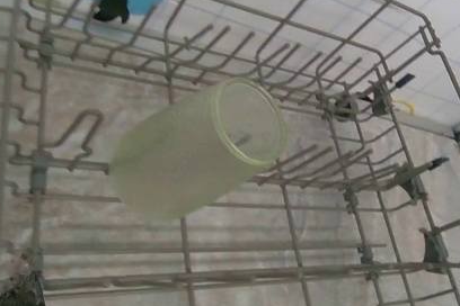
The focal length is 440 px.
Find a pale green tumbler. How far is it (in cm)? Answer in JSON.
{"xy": [193, 151], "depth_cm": 26.4}
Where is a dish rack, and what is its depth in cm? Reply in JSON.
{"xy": [16, 178], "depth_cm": 31.7}
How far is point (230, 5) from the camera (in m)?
0.441
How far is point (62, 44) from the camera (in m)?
0.419
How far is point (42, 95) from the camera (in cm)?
33.6
